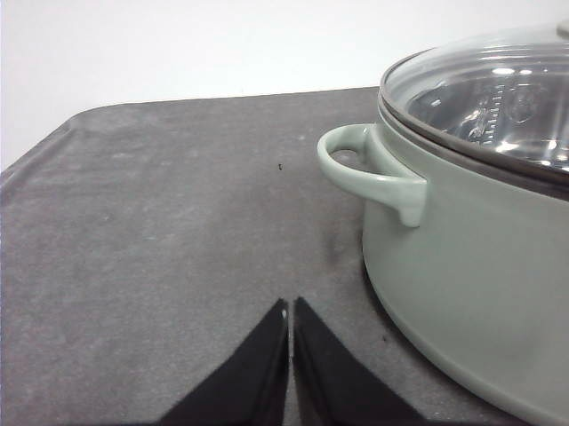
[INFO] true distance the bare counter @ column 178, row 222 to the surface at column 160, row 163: 15 centimetres
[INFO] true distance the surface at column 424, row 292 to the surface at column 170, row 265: 21 centimetres
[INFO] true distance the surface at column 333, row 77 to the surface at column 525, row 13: 33 centimetres
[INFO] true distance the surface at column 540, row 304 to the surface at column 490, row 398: 8 centimetres
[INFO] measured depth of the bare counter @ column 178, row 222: 39 centimetres
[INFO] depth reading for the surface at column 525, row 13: 67 centimetres
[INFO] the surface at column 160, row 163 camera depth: 51 centimetres
